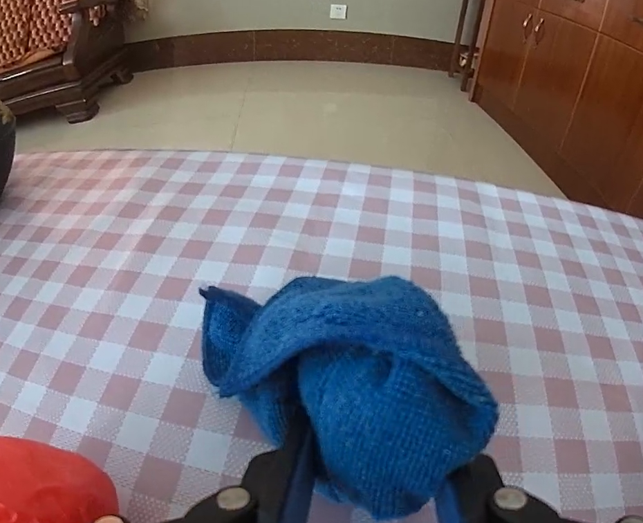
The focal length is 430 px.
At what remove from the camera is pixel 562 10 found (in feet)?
3.550

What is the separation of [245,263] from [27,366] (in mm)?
117

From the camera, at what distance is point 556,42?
1.152 m

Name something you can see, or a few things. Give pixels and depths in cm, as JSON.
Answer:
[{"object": "worktop", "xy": [555, 283], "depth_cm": 19.7}, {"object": "knotted blue cloth", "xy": [361, 386], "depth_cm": 9.3}]

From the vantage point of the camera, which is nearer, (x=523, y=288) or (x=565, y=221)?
(x=523, y=288)

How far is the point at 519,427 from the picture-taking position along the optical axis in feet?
0.444

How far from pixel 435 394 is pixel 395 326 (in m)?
0.020

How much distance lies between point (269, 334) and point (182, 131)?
1.530 m

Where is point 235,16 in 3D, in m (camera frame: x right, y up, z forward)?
(-0.503, 1.355, 2.025)

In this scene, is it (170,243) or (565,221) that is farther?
(565,221)

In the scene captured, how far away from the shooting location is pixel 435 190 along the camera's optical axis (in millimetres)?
259

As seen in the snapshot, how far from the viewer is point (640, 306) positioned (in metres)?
0.186

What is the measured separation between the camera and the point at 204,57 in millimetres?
2154

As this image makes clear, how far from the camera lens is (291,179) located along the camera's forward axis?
0.871ft

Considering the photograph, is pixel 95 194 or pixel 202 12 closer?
pixel 95 194

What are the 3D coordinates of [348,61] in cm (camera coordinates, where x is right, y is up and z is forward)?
(13.0, 115.5, 224.4)

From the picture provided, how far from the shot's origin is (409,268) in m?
0.202

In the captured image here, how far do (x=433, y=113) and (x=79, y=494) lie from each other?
5.994 feet
